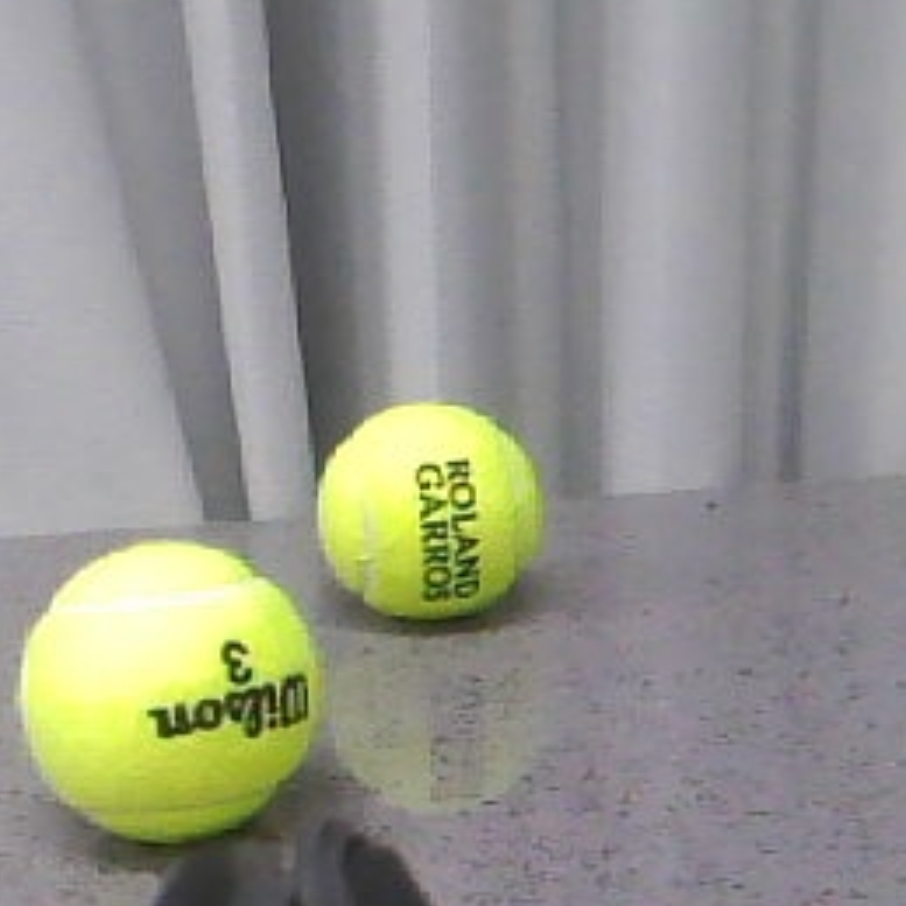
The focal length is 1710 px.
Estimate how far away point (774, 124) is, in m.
0.65
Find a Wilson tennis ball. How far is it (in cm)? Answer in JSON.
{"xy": [176, 694], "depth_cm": 36.2}
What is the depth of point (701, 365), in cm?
65.2
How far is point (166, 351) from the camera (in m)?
0.67
